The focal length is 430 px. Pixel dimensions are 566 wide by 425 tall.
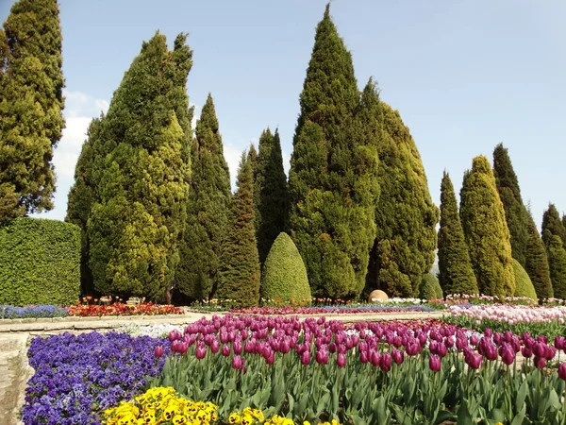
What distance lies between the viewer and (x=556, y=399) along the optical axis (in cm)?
351

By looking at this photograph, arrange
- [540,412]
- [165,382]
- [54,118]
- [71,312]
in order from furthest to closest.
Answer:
1. [54,118]
2. [71,312]
3. [165,382]
4. [540,412]

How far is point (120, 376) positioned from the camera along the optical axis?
15.3 ft

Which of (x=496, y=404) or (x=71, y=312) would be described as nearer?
(x=496, y=404)

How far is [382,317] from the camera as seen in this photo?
43.0 ft

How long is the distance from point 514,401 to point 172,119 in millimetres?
14454

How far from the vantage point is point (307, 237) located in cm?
1888

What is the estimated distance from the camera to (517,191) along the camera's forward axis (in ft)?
110

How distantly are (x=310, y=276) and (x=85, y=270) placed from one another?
9.19m

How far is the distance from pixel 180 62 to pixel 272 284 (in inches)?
359

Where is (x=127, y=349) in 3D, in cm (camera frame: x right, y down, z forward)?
(-211, 186, 585)

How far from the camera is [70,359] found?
216 inches

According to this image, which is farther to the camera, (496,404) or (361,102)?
(361,102)

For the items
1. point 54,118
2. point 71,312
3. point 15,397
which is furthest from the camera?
point 54,118

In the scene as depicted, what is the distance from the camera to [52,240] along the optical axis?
41.3ft

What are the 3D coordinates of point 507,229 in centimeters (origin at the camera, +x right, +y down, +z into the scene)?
(1411, 104, 2711)

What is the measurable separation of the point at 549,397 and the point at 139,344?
500 centimetres

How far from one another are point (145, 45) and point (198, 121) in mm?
6832

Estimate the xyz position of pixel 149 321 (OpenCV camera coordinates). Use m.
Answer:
(-3.36, 2.74, 10.83)

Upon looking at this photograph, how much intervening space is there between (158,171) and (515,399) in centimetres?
1332

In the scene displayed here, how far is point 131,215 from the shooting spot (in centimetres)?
1450

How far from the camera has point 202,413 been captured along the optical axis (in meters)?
3.25

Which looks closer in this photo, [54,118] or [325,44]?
[54,118]
